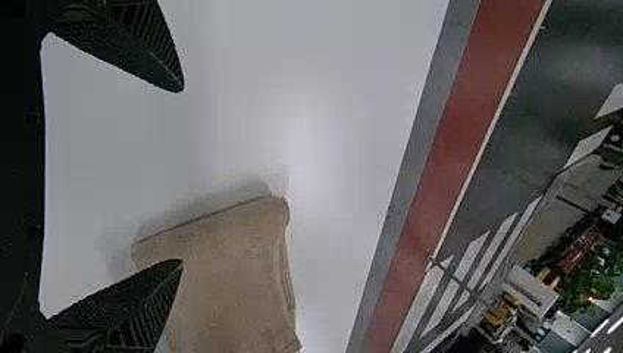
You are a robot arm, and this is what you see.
For this image, is the camera closer to the point at x=606, y=228 or not, when compared with the point at x=119, y=258?
A) No
B) Yes
A
The point at x=606, y=228 to the point at x=587, y=200, how far?
A) 188 cm
B) 112 cm
A
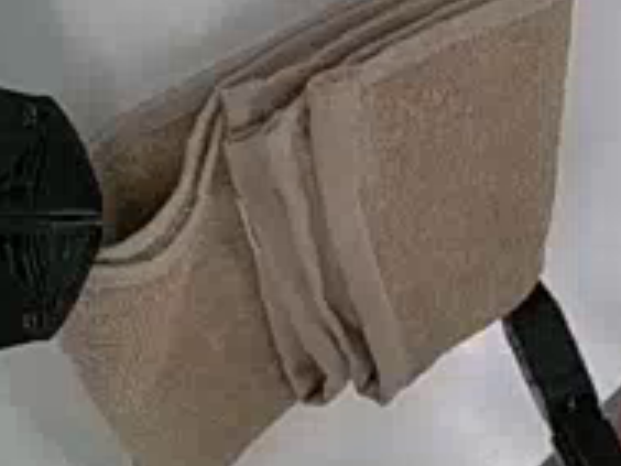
For this image, is the camera closer to the point at x=583, y=408 or not, when compared with the point at x=368, y=332?
A) No
B) Yes
A
The point at x=318, y=315 to the point at x=133, y=28, how far?
A) 4 cm
B) 7 cm
C) 12 cm
D) 23 cm
C
